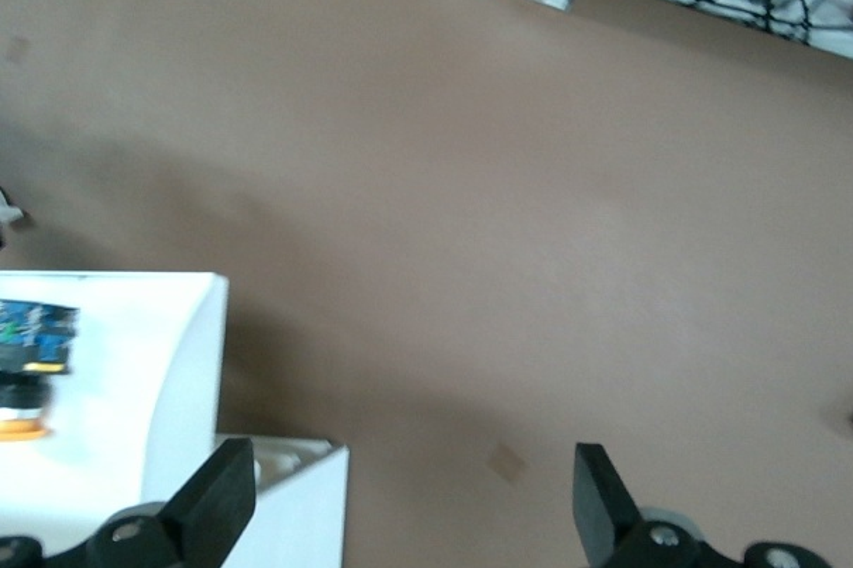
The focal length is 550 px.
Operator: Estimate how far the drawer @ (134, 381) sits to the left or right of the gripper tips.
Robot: 0.176 m left
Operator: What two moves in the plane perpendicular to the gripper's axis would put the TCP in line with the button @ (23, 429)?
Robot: 0.246 m left / 0.062 m down
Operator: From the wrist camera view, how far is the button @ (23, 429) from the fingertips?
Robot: approx. 0.298 m
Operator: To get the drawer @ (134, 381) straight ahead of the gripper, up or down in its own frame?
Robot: down
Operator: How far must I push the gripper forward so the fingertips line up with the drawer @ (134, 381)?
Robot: approx. 0.154 m
